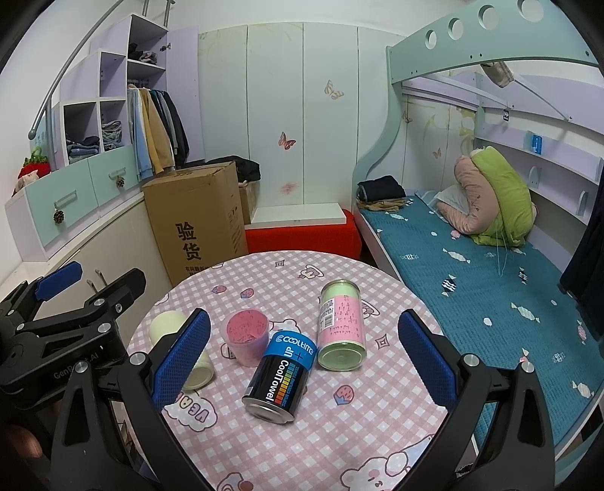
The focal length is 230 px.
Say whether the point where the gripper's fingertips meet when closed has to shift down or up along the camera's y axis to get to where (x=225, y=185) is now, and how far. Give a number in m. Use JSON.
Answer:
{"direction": "up", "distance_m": 0.330}

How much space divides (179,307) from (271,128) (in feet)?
4.734

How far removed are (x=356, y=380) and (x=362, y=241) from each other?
137.8 cm

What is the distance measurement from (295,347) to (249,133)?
5.203ft

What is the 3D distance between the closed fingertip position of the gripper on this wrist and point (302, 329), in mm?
266

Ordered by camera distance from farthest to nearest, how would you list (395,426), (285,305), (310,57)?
(310,57) → (285,305) → (395,426)

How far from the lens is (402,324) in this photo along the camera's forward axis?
3.94 inches

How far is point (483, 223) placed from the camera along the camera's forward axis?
1.056m

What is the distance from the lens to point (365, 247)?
1608mm

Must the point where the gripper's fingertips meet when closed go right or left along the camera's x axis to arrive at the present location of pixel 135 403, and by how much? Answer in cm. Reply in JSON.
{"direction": "left", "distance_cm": 5.0}

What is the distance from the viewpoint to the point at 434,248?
108.6cm

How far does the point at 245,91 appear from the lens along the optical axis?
1.342 meters

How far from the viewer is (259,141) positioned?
5.055 feet

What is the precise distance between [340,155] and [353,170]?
153 millimetres

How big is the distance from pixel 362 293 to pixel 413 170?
160.2 centimetres

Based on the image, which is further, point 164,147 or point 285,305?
point 164,147

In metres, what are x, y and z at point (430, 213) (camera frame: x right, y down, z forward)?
(0.904, -0.223, 1.461)

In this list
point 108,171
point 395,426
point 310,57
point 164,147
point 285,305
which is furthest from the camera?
point 310,57

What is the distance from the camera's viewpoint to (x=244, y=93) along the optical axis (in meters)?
1.349

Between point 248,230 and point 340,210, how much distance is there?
652 millimetres

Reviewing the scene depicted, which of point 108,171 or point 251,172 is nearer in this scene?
point 108,171

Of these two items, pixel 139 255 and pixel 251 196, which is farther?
pixel 251 196

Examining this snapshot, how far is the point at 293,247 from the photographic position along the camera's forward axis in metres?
1.522

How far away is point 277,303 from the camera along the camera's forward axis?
42.9cm

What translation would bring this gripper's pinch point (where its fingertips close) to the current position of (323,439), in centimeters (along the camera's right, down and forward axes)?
(2.4, 19.7, 7.8)

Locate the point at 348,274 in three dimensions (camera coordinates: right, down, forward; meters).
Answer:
(0.102, 0.063, 0.499)

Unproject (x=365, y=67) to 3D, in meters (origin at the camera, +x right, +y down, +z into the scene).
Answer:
(0.456, -1.281, 1.267)
